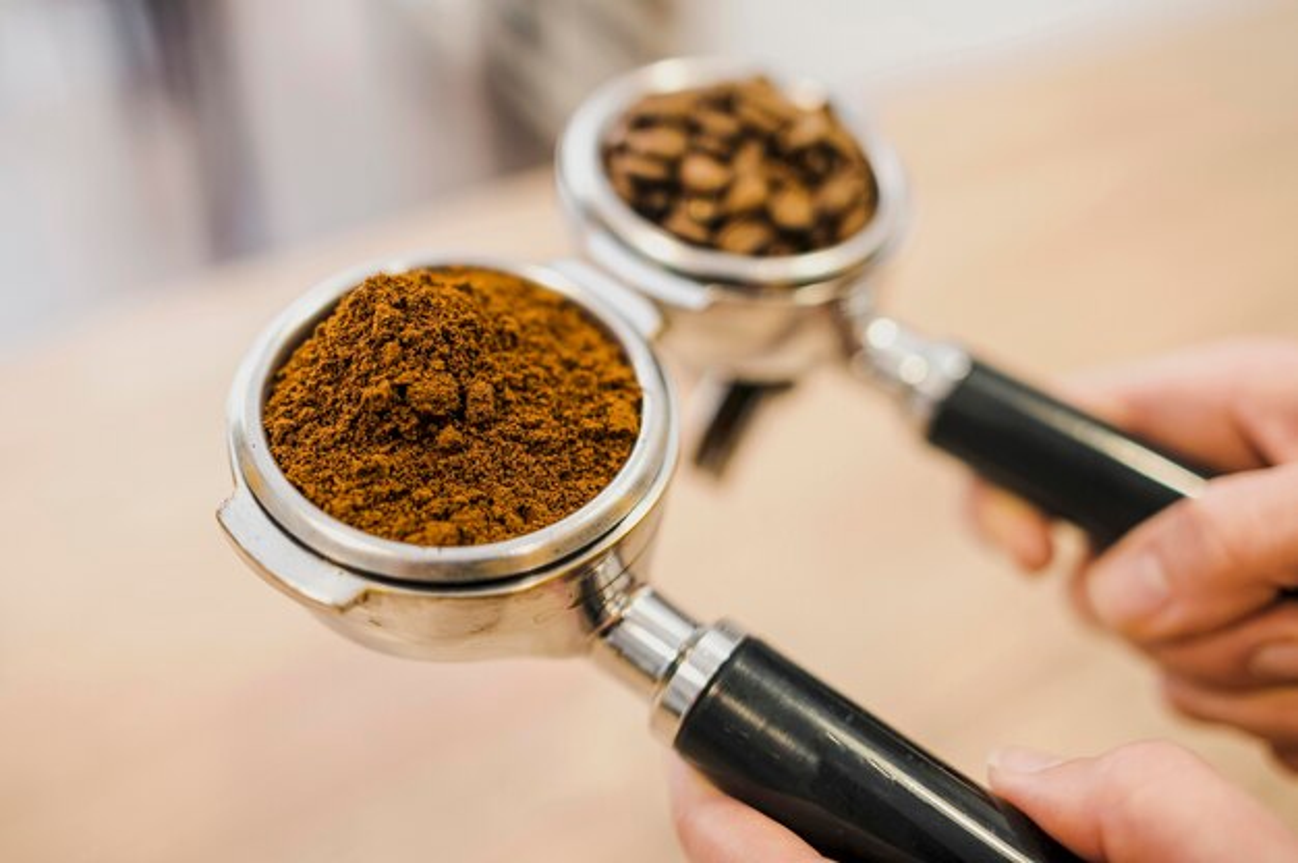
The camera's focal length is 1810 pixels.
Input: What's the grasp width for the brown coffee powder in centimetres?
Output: 6.1 cm.
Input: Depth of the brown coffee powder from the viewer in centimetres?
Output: 29.2 cm.
